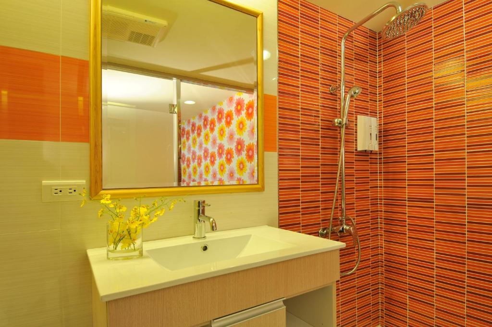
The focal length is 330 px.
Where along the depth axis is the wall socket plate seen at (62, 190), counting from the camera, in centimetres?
roughly 98.3 centimetres
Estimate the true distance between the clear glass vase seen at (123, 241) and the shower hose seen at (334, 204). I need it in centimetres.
roughly 98.1 centimetres
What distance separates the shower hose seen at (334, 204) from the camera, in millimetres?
roughly 1538 millimetres
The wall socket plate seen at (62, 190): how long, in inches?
roughly 5.0 inches
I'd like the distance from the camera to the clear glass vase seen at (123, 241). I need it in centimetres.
roughly 90.8 centimetres
